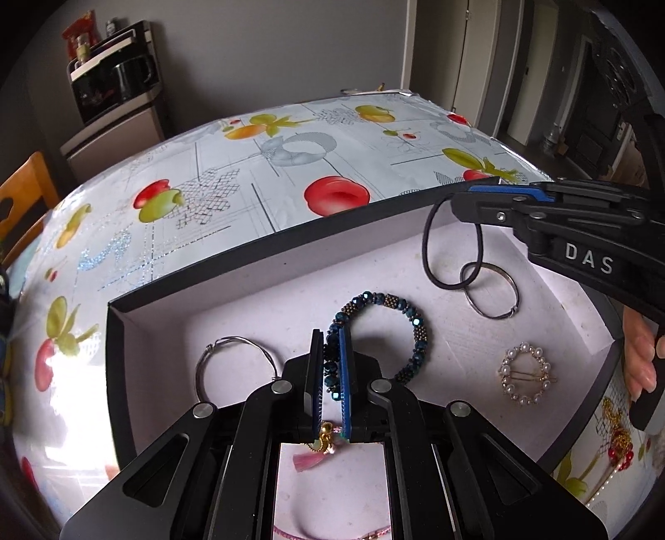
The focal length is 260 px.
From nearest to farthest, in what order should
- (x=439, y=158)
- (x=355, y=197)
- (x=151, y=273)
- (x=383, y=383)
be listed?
(x=383, y=383) < (x=151, y=273) < (x=355, y=197) < (x=439, y=158)

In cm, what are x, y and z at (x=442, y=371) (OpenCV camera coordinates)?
(5.9, 5.2, 12.1)

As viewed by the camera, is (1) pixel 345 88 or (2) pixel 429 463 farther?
(1) pixel 345 88

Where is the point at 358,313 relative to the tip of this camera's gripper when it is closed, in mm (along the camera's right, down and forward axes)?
(14, -13, 13)

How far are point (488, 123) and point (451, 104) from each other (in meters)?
0.390

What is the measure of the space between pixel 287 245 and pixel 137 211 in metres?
0.211

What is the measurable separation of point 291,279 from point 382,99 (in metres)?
0.423

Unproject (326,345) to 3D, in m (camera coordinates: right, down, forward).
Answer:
(-0.004, 0.036, 0.127)

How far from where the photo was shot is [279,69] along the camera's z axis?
0.890 m

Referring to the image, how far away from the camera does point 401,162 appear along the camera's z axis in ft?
0.805

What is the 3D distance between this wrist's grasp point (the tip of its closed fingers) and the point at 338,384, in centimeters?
2.3

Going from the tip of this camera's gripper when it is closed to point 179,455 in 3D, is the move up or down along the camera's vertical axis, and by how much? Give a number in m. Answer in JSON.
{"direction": "down", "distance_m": 0.017}

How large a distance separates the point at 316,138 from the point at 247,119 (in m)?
0.150

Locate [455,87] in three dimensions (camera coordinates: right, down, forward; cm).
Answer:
(106.6, -163.2, 158.5)

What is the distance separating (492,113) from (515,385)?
2.486 meters

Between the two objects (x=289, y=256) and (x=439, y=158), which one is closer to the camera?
(x=289, y=256)

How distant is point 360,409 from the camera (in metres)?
0.073

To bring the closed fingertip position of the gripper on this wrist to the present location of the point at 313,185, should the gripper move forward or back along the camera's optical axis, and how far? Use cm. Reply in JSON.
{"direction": "forward", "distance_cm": 8.9}

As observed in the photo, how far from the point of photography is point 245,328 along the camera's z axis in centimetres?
13.7

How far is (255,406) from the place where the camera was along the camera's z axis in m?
0.068

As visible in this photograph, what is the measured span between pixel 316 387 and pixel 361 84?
4.921 feet

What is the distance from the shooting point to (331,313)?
14.3 cm

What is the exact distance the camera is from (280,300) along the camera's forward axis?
0.486ft

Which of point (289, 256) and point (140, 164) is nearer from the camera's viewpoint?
point (289, 256)

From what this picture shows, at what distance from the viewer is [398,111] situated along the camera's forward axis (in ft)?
1.156

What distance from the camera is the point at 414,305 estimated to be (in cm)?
14.5

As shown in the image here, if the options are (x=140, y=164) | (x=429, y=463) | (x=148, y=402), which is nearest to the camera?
(x=429, y=463)
